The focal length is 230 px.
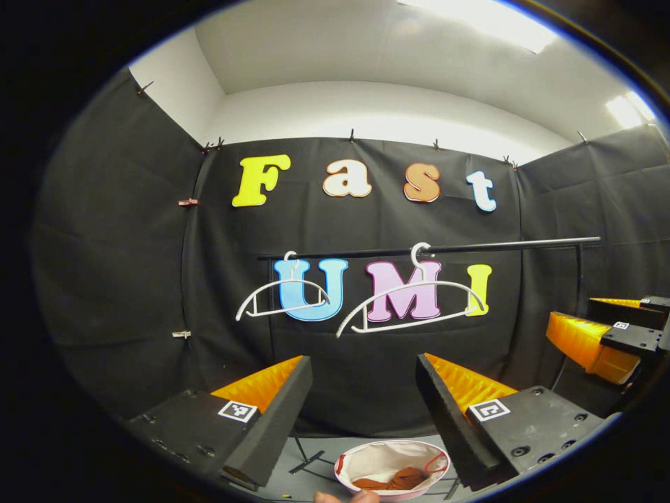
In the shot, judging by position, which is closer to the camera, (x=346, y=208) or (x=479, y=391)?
(x=479, y=391)

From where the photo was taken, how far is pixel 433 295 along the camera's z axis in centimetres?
94.0

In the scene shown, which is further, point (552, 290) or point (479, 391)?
point (552, 290)

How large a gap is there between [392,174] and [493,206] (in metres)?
0.642

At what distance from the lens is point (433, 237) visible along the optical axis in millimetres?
1023

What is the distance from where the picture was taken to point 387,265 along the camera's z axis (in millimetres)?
972

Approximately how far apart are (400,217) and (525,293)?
0.913 metres

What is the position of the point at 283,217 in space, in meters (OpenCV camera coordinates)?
(-0.242, -0.179, 1.016)

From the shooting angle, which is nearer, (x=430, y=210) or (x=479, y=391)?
(x=479, y=391)

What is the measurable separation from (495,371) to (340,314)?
103.9 cm

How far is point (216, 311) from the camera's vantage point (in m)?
0.939

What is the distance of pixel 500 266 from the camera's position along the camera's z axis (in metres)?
0.985

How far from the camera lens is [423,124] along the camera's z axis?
1439 mm

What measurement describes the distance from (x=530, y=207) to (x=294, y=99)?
2.039m

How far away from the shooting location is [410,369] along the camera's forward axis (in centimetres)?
88.2

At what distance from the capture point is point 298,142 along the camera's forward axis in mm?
1085

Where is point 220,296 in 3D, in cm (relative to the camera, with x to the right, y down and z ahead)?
(-55.5, 23.7, 95.0)
